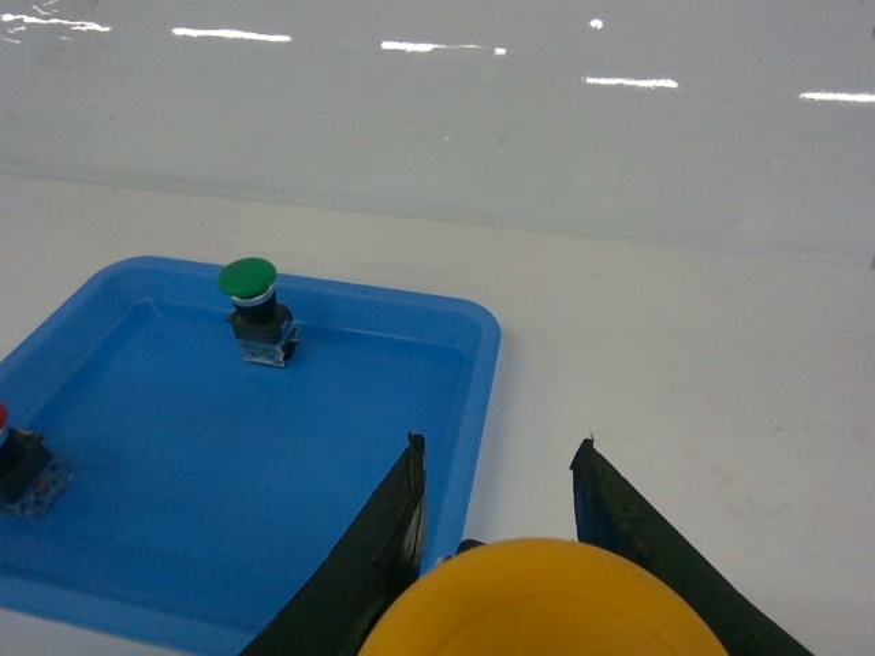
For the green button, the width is 3.6cm.
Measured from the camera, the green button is 35.6cm away.
